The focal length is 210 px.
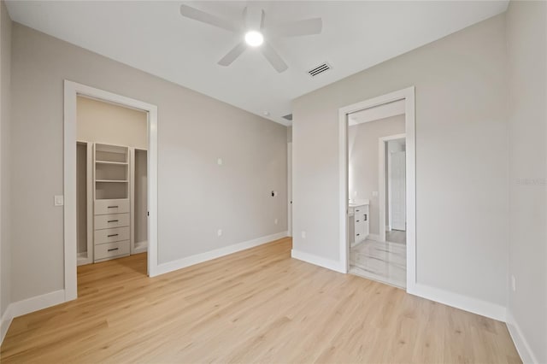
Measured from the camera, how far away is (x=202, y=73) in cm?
289

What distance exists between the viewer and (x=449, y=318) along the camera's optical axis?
6.37ft

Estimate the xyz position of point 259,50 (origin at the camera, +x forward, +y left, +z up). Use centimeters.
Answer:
(239, 16, 150)

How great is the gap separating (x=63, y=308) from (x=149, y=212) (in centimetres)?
125

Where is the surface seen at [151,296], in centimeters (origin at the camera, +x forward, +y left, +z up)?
(237, 138, -130)

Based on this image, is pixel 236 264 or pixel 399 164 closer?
pixel 236 264

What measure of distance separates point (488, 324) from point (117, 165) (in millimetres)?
5603

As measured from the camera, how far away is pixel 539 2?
1324 mm

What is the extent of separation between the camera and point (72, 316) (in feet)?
6.57

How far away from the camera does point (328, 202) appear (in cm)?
324

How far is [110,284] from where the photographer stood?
2.66 metres

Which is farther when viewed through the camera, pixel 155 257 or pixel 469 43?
pixel 155 257

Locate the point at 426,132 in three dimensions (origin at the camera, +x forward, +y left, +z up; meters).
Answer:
(2.32, -1.70, 0.54)

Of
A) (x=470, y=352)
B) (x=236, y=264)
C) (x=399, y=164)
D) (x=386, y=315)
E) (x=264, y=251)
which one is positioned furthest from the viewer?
(x=399, y=164)

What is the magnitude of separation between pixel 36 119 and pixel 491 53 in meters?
4.50

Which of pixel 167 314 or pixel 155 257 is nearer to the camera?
pixel 167 314

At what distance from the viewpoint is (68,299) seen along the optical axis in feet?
7.43

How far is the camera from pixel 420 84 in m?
2.38

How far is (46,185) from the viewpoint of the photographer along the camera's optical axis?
2.17m

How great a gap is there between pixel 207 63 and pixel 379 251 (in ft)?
13.9

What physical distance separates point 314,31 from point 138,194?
4219 millimetres

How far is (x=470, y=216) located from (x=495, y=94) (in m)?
1.17

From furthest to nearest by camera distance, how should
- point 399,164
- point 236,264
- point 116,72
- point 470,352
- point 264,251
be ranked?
1. point 399,164
2. point 264,251
3. point 236,264
4. point 116,72
5. point 470,352
